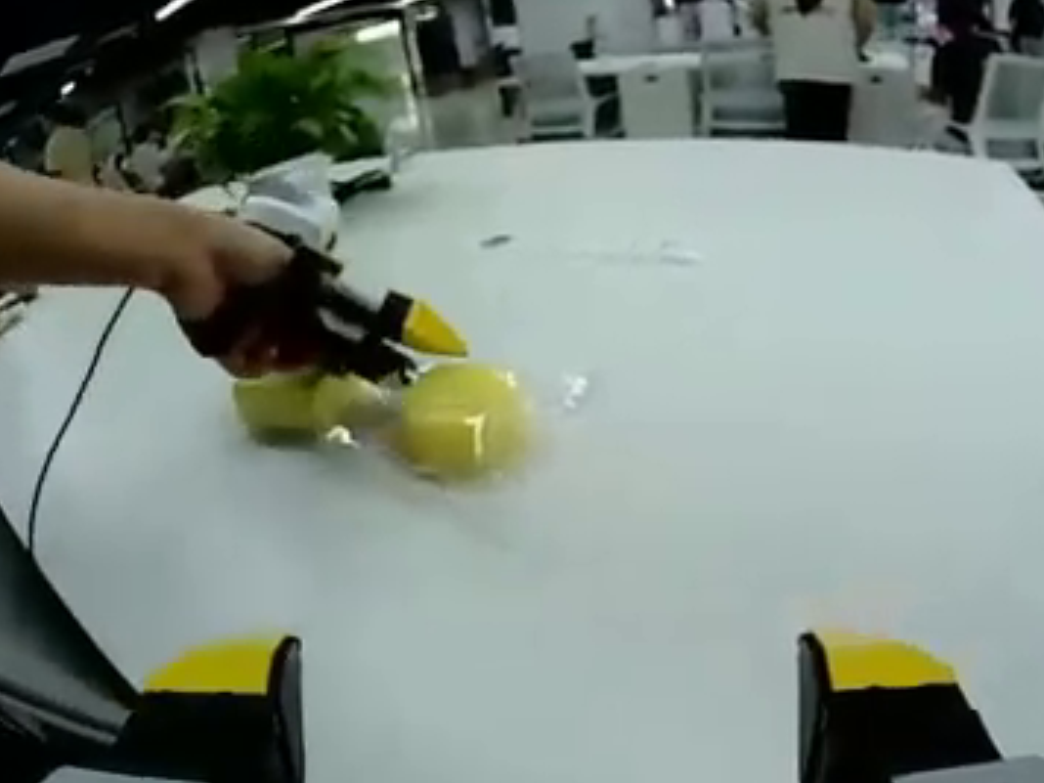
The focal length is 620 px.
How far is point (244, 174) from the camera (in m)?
0.884
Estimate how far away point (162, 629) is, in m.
0.281
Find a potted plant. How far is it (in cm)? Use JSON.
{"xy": [285, 104], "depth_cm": 83.6}
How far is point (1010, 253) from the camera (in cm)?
51.1
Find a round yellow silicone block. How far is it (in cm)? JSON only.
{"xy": [461, 426], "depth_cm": 35.7}
